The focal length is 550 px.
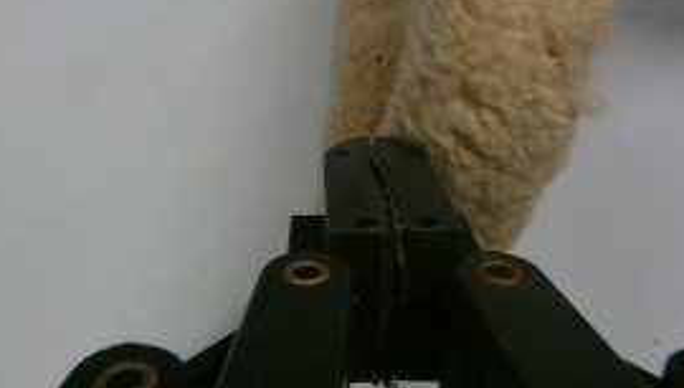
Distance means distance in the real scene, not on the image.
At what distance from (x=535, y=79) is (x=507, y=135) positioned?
0.038 ft

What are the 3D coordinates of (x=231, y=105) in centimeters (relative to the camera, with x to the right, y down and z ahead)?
(-4.6, -3.7, 22.8)

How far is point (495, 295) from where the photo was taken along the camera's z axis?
0.071m

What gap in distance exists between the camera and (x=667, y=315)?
6.89 inches

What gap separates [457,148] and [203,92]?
153 mm

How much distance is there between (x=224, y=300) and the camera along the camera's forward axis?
0.174 metres

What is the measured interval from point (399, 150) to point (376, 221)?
28 millimetres

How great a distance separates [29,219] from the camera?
0.190 meters

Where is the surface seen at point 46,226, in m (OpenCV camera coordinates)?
(-0.104, 0.011, 0.189)

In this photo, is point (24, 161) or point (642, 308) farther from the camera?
point (24, 161)

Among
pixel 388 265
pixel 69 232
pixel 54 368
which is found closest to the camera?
pixel 388 265

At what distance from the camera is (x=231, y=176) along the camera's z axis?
204 mm

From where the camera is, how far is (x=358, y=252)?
3.26 inches

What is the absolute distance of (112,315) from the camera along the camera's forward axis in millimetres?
170

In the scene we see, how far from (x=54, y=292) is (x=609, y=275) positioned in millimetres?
179

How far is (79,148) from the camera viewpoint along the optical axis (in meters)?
0.211

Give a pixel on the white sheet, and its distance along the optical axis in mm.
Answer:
[39,117], 221 mm

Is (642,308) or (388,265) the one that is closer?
(388,265)
